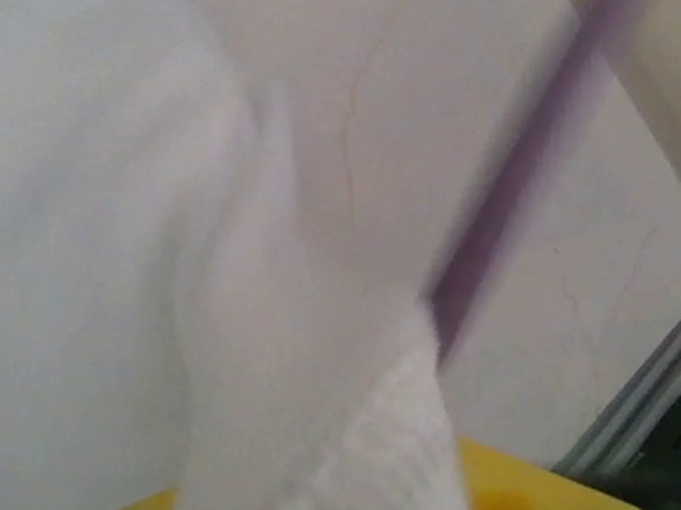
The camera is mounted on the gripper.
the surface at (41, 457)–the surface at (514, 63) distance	433 millimetres
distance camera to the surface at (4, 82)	364 millimetres
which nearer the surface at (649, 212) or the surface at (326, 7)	The surface at (326, 7)
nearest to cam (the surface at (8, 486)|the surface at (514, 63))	The surface at (8, 486)
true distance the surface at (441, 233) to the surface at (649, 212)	223 millimetres
